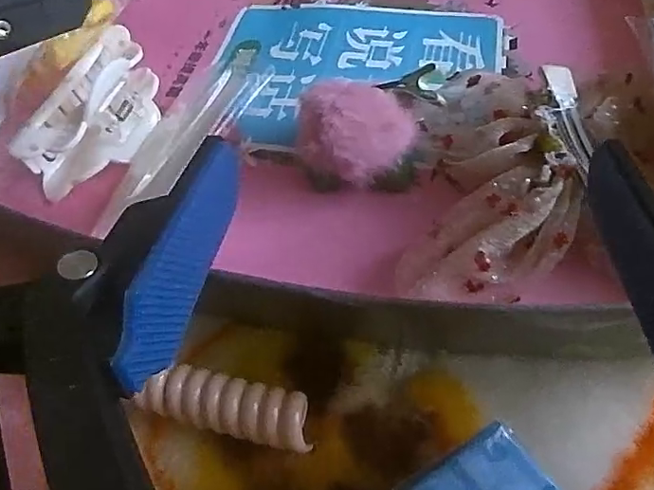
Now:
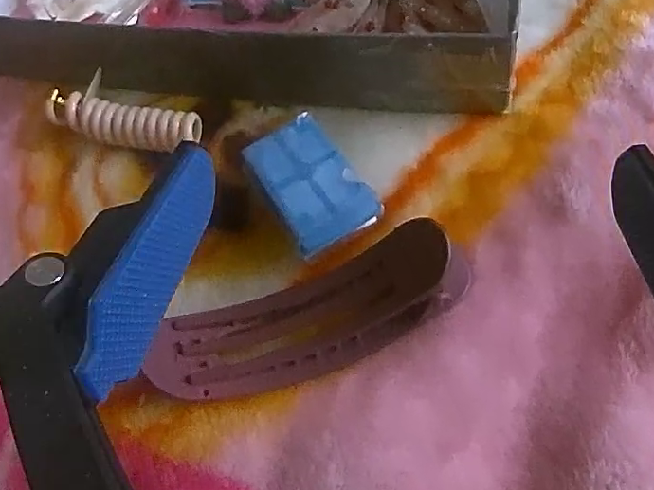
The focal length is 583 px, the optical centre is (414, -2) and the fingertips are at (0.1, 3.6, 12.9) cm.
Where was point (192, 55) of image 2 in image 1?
[299, 306]
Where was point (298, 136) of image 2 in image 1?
[492, 469]
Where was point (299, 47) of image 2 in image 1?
[476, 315]
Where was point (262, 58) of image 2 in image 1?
[407, 314]
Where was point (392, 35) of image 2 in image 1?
[630, 303]
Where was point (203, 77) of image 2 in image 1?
[304, 320]
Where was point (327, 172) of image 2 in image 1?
out of view
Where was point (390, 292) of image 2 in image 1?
out of view
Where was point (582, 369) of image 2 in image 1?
out of view
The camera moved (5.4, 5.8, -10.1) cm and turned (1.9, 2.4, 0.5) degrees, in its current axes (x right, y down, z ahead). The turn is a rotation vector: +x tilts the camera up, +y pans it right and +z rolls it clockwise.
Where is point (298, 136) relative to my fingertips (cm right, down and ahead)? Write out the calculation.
In image 1: (492, 469)
Lens distortion: too large to triangulate
Depth ≈ 19.4 cm
Right of the camera ≈ -4.0 cm
Down from the camera ≈ 4.8 cm
From the fingertips = (right, down, depth) − fingertips = (-4.0, 4.8, 19.4) − (0.1, 3.6, 12.9) = (-4.1, 1.2, 6.5) cm
Between the fingers? no
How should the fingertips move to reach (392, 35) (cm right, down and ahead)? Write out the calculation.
In image 1: (630, 303)
Lens distortion: too large to triangulate
Depth ≈ 20.9 cm
Right of the camera = (x − centre x) × depth / focal length = (392 − 414) × 20.9 / 583 = -0.8 cm
Down from the camera = (y − centre y) × depth / focal length = (35 − (-2)) × 20.9 / 583 = 1.3 cm
From the fingertips = (right, down, depth) − fingertips = (-0.8, 1.3, 20.9) − (0.1, 3.6, 12.9) = (-0.9, -2.3, 8.0) cm
Between the fingers? no
